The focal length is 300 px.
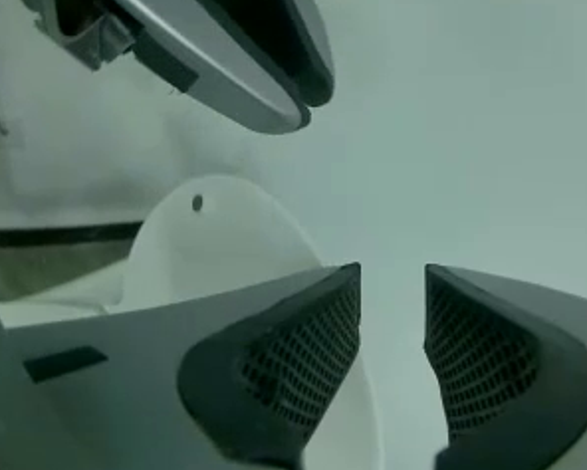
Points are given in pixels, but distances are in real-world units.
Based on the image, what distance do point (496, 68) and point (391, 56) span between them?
0.145m

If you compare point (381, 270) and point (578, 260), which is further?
point (381, 270)

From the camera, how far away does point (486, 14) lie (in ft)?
0.793

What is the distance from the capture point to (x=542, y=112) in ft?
0.798

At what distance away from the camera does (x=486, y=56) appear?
0.261 m

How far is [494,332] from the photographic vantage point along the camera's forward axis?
7.4cm

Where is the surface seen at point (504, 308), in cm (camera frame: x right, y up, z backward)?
(5.6, -2.5, -7.3)

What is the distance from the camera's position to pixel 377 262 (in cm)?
43.8

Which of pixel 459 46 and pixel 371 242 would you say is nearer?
pixel 459 46

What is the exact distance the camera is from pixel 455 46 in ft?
0.919

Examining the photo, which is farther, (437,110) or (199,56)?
(437,110)

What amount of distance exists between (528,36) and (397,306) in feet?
1.363

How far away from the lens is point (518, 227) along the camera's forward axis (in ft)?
0.992

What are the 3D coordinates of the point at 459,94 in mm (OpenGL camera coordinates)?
(199, 165, -298)

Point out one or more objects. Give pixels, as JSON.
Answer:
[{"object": "lid", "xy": [227, 238]}]

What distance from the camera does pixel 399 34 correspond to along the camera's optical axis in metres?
0.318

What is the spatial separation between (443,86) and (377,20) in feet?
0.457

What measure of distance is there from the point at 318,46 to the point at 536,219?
33.1 centimetres
